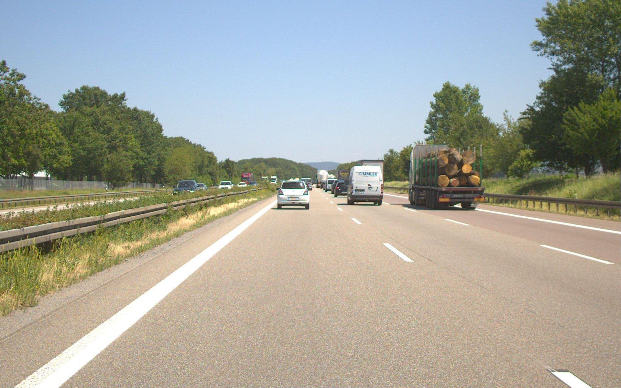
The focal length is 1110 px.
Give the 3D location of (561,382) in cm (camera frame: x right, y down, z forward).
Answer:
(192, 145, 843)

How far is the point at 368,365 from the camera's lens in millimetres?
9171

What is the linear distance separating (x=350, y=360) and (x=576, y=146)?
6741 cm

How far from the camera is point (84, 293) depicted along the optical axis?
1535cm

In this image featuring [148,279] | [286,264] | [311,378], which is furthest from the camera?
[286,264]

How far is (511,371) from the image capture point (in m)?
8.94

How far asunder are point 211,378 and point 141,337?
7.96 ft

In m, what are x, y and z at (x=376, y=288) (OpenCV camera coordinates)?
(0.96, 1.39, 15.72)

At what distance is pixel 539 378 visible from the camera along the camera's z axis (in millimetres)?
8606

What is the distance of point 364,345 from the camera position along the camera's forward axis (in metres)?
10.3

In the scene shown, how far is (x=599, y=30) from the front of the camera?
77.3 meters

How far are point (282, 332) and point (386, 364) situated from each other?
208 centimetres

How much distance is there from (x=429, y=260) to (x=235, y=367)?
12.9 metres

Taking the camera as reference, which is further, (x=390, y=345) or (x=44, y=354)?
(x=390, y=345)

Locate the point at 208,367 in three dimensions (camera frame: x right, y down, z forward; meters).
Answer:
(-0.81, 1.44, 9.03)

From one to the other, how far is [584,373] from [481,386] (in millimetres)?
1139

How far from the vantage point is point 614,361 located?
9534mm

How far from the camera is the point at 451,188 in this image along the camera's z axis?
58017 millimetres

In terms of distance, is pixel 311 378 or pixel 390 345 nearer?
pixel 311 378

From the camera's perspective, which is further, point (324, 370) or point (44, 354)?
point (44, 354)

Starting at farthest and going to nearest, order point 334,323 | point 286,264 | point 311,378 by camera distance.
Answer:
point 286,264 > point 334,323 > point 311,378

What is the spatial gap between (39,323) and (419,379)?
5.11 meters

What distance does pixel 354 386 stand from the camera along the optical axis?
8.16 metres
